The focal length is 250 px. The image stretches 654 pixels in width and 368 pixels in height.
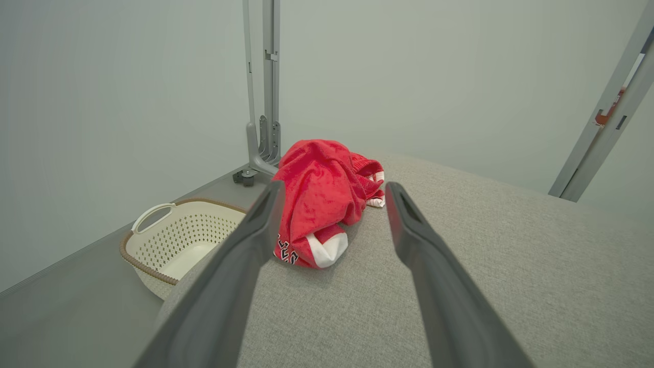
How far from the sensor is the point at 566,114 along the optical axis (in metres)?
0.616

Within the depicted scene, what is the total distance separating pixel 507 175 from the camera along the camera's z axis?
0.734 meters

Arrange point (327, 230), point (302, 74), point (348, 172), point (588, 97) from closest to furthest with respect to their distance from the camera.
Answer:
point (327, 230), point (348, 172), point (588, 97), point (302, 74)

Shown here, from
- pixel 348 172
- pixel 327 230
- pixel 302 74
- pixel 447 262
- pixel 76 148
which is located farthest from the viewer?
pixel 302 74

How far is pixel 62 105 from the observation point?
48.7 cm

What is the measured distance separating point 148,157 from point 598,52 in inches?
45.77

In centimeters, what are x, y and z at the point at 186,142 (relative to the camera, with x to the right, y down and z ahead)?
(-43.4, -10.1, 77.4)

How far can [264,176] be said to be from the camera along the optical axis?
104.4 cm

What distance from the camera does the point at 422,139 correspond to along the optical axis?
2.680 ft

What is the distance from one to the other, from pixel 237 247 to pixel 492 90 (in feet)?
2.670

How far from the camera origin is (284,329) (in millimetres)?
219

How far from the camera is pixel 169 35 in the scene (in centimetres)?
63.4

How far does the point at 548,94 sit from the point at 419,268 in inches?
31.79

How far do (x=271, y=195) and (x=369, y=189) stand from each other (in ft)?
0.919

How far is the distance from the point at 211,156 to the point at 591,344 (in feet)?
3.112

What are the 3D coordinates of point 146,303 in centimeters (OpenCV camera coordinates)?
(-40.2, 28.9, 54.4)

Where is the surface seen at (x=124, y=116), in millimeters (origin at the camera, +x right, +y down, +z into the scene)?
(-496, -145, 602)

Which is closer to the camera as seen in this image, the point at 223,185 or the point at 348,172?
the point at 348,172

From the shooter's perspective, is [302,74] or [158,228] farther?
[302,74]

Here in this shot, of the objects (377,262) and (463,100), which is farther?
(463,100)

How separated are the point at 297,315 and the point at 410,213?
18.8 centimetres

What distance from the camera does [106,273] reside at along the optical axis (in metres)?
0.596

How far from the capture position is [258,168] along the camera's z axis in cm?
103.0
